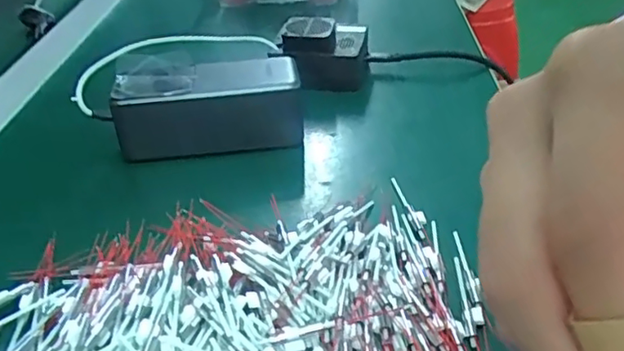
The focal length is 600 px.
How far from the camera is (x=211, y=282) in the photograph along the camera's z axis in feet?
0.917

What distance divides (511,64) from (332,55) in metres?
1.030

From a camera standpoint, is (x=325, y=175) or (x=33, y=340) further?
(x=325, y=175)

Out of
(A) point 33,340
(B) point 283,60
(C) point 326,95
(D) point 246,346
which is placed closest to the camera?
(D) point 246,346

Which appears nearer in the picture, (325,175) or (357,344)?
(357,344)

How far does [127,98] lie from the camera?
0.401 meters

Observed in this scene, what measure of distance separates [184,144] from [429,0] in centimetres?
87.5

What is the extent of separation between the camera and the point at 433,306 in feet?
0.991

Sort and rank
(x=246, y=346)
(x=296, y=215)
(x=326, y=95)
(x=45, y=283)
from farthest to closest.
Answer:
(x=326, y=95) → (x=296, y=215) → (x=45, y=283) → (x=246, y=346)

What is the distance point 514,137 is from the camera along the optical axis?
0.134 metres

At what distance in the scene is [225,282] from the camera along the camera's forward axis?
0.275 meters

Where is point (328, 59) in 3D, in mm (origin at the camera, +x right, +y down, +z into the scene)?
(14, -95, 489)

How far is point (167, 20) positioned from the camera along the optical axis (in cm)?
72.2

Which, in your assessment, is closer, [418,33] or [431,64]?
[431,64]

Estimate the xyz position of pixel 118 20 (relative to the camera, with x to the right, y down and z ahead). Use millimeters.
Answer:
(-209, -167, 645)

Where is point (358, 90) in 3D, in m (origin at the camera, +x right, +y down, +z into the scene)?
(0.039, -0.072, 0.503)

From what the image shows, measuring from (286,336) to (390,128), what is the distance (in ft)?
0.761

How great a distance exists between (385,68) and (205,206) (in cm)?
26.2

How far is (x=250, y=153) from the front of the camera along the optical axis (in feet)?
1.415

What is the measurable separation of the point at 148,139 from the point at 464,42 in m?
0.973

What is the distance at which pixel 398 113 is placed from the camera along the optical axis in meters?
0.474

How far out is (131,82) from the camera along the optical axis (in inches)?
16.26

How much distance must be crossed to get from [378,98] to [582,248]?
0.401 metres
